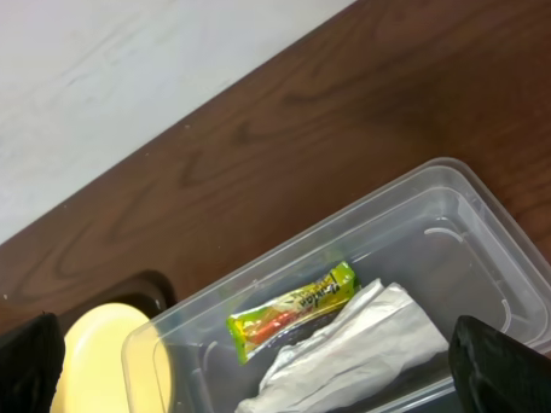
Input: What depth would a depth sensor at the camera report for the spot at pixel (x=214, y=236)? Roughly is fine. Don't use digits.
Output: eighteen inches
Input: Which object lies further away from the lens, the spot at pixel (x=299, y=353) or the spot at pixel (x=237, y=30)?
Output: the spot at pixel (x=237, y=30)
Input: Determine the distance from the spot at pixel (x=214, y=236) to the spot at pixel (x=353, y=98). Roughly is fine. Don't use digits.
Output: nine inches
Input: Would you say the spot at pixel (x=353, y=98) sits under 29 inches away from the camera? Write 1 for yes and 0 for no.
Output: 1
Input: What distance is the spot at pixel (x=216, y=123) from the camera at? Roughly is fine. Don't use digits.
Output: twenty inches
Input: Length of the straight line joining the spot at pixel (x=216, y=123) and the spot at pixel (x=299, y=353)? Roughly is fine. Don't use digits.
Output: twelve inches
